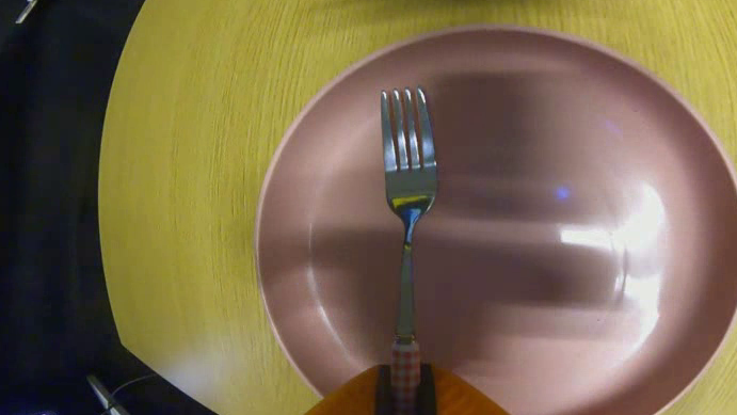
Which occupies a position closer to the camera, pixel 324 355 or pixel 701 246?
pixel 701 246

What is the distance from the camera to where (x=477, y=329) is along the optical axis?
0.140m

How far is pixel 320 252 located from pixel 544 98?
12.7 cm

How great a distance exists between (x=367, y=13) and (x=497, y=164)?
0.413 feet

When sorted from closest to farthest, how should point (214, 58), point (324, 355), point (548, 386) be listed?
point (548, 386)
point (324, 355)
point (214, 58)

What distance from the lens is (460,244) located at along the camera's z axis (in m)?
0.143

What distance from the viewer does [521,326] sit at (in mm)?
131

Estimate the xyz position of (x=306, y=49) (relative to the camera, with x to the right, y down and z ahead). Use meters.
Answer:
(-0.040, -0.110, 0.190)

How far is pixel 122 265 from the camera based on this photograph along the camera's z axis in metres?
0.323

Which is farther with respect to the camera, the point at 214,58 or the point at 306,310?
the point at 214,58

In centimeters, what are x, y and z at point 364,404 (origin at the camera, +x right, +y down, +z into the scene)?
(-0.3, 7.1, 9.4)

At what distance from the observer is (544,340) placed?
0.126 metres

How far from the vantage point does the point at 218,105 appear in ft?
0.748

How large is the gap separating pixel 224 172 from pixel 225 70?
0.291 ft

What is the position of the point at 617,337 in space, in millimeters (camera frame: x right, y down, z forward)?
(103, 61, 109)

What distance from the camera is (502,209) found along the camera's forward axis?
0.134 m

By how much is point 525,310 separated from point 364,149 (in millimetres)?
107

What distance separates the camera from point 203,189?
9.23 inches

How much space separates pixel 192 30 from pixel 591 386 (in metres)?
0.415

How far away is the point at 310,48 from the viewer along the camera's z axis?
189mm

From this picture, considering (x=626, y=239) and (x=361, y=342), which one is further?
(x=361, y=342)

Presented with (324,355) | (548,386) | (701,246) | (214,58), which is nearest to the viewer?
(701,246)

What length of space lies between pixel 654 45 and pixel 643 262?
0.377ft
